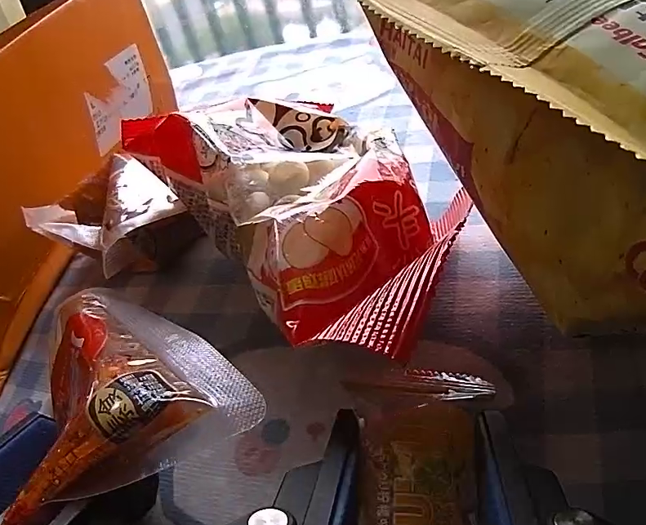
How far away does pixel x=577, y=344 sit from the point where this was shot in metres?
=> 0.14 m
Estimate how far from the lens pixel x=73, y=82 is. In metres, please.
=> 0.23 m
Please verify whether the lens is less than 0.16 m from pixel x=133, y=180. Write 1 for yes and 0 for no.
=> 0
